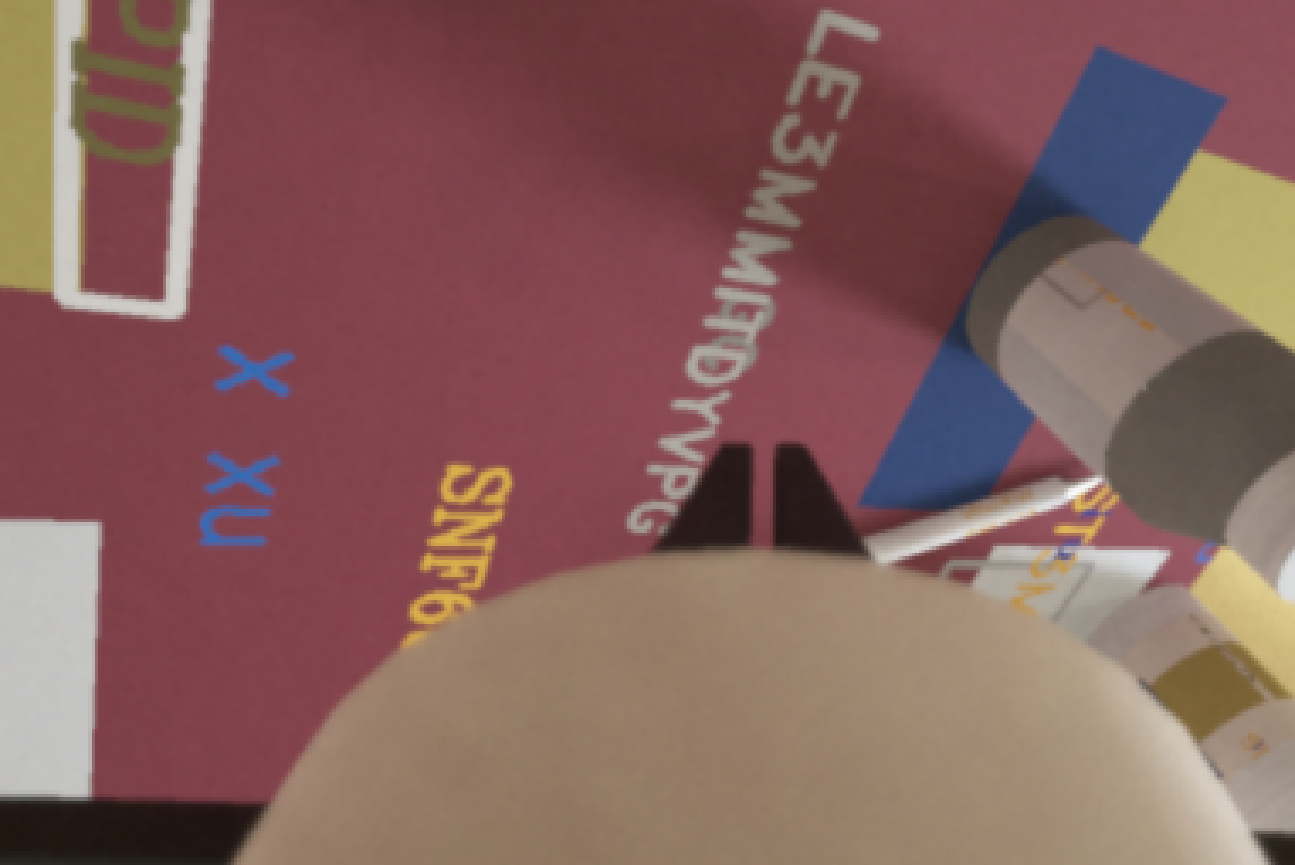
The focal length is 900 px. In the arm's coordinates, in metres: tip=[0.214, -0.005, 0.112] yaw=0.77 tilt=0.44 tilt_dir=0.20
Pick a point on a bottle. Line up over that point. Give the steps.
Bottle: at (1184, 405)
Going straight down, the gripper lands at: (628, 228)
Gap right in the picture ~ 0.094 m
Gap up in the picture ~ -0.023 m
Picture right, in the arm's axes = (cos(yaw), sin(yaw)) = (cos(0.77), sin(0.77)) = (0.718, 0.696)
Picture up, in the arm's axes = (-sin(yaw), cos(yaw)) = (-0.696, 0.718)
Move = gap right * picture right + gap up * picture up = 0.094 * (0.718, 0.696) + (-0.023) * (-0.696, 0.718) = (0.083, 0.049) m
Goal = tip + move = (0.214, -0.005) + (0.083, 0.049) = (0.297, 0.044) m
Length of the move = sqrt(0.083**2 + 0.049**2) = 0.096 m
Lined up before the move (within 0.02 m)? 0.096 >= 0.02, so no
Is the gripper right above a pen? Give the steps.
Pen: at (974, 517)
Going straight down, the gripper lands at: (628, 228)
Gap right in the picture ~ 0.099 m
Gap up in the picture ~ -0.111 m
Picture right, in the arm's axes = (cos(yaw), sin(yaw)) = (cos(0.77), sin(0.77)) = (0.718, 0.696)
Picture up, in the arm's axes = (-sin(yaw), cos(yaw)) = (-0.696, 0.718)
Move = gap right * picture right + gap up * picture up = 0.099 * (0.718, 0.696) + (-0.111) * (-0.696, 0.718) = (0.148, -0.011) m
Goal = tip + move = (0.214, -0.005) + (0.148, -0.011) = (0.362, -0.016) m
Length of the move = sqrt(0.148**2 + (-0.011)**2) = 0.148 m
Lined up (within 0.02 m)? 0.148 >= 0.02, so no
